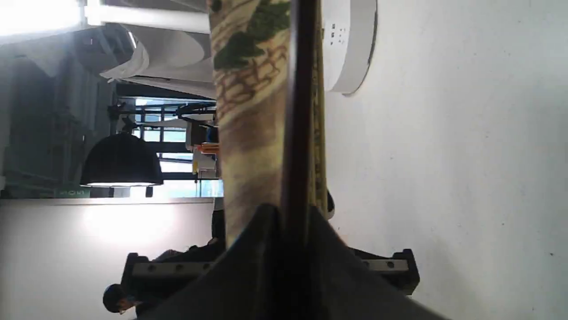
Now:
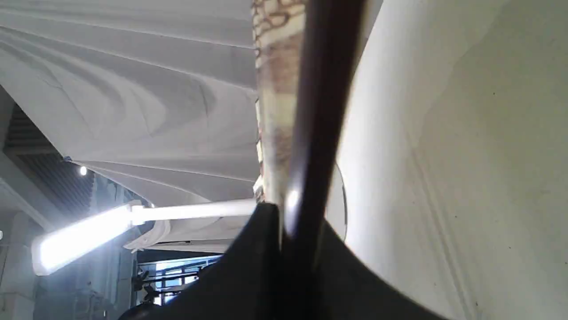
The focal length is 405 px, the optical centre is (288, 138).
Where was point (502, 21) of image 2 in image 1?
out of view
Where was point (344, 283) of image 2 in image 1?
on the gripper
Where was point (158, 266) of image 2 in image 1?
[137, 101]
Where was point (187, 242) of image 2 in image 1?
[167, 79]
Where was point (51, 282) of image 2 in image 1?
[26, 98]
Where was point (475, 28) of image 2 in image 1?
out of view
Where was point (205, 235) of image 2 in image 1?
[186, 75]
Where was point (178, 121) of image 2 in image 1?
out of view
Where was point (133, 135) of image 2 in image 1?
out of view
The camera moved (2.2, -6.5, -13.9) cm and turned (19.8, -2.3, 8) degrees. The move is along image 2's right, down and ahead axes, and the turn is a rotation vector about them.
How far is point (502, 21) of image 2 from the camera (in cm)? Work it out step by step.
Same point in image 1: out of view, so can't triangulate
Estimated depth ≈ 26.1 cm
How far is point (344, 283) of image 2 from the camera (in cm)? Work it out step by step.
Same point in image 1: it moves with the camera, so can't triangulate
Estimated depth ≈ 7.4 cm
